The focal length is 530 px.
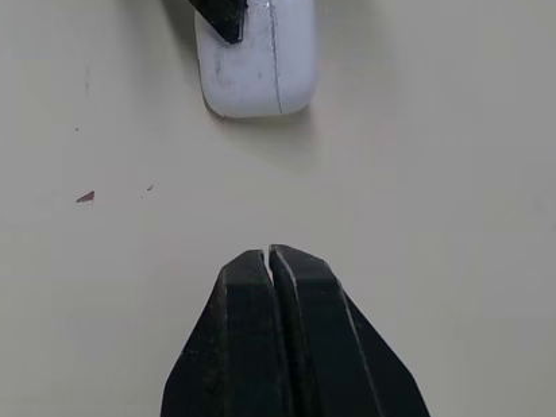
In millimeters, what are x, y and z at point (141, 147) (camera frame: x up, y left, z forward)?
(23, 52, 193)

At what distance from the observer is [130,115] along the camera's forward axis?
19.6 centimetres

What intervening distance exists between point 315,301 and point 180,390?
0.022m

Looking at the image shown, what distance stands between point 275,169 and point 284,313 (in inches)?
5.45

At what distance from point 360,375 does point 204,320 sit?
2.3 cm

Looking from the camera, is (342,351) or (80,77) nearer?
(342,351)

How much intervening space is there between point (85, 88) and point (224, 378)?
0.162 m

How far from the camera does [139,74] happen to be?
20.3cm

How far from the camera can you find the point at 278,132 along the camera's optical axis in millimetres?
214

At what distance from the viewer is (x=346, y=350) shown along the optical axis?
67 millimetres

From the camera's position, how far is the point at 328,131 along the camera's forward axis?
0.728ft

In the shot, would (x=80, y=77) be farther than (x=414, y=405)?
Yes

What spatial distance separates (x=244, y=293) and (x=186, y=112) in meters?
0.141

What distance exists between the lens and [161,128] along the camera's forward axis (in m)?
0.198

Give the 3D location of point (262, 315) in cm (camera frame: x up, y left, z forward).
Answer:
(-1.5, 0.2, 7.2)

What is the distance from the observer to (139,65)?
20.5 centimetres

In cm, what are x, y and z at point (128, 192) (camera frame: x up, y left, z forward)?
(0.6, 5.4, 18.5)

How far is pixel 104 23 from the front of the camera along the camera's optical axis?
0.675 feet

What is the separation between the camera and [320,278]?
7.9 centimetres
